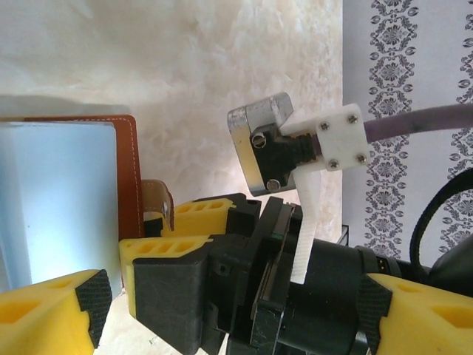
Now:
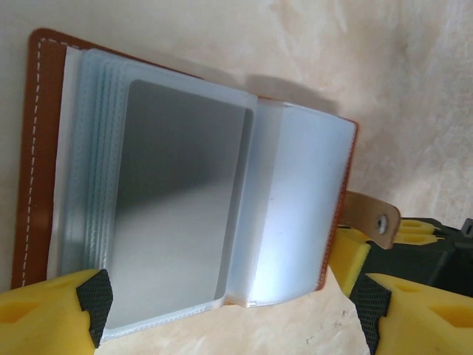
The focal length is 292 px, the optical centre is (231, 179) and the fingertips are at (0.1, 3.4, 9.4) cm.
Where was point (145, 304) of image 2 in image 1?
out of view
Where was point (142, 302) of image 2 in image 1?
out of view
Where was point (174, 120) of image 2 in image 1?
out of view
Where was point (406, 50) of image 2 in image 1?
[197, 27]
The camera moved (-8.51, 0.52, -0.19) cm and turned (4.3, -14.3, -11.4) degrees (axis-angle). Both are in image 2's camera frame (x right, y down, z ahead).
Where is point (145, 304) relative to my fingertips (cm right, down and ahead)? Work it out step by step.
Same point in image 1: out of view, so can't triangulate
Depth by eye ≈ 10.8 cm
Right of the camera = (x − centre x) × depth ÷ focal length = (145 − 231) × 10.8 ÷ 292 = -3.2 cm
Down from the camera = (y − centre y) × depth ÷ focal length = (304 − 179) × 10.8 ÷ 292 = 4.6 cm
From the fingertips = (right, down, depth) − fingertips = (-3.2, 4.6, 10.8) − (0.1, 3.4, 9.4) = (-3.3, 1.2, 1.4) cm
Between the fingers? maybe
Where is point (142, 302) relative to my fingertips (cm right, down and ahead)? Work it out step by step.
Same point in image 1: out of view, so can't triangulate
Depth by eye ≈ 10.7 cm
Right of the camera = (x − centre x) × depth ÷ focal length = (142 − 231) × 10.7 ÷ 292 = -3.3 cm
Down from the camera = (y − centre y) × depth ÷ focal length = (302 − 179) × 10.7 ÷ 292 = 4.5 cm
From the fingertips = (right, down, depth) − fingertips = (-3.3, 4.5, 10.7) − (0.1, 3.4, 9.4) = (-3.4, 1.1, 1.3) cm
Between the fingers? maybe
